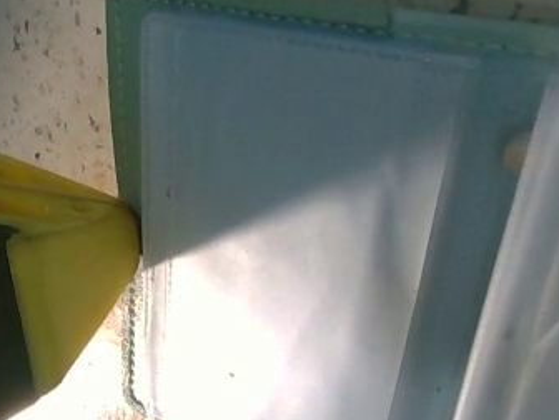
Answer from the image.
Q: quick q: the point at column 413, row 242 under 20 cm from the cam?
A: Yes.
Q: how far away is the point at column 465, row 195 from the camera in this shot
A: 10 cm.
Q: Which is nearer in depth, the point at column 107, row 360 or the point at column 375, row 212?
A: The point at column 375, row 212.
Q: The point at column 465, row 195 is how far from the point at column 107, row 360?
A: 11 cm.
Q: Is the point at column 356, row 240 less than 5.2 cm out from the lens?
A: No.
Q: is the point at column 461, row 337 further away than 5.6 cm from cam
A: Yes.
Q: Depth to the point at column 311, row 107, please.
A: 11 cm.
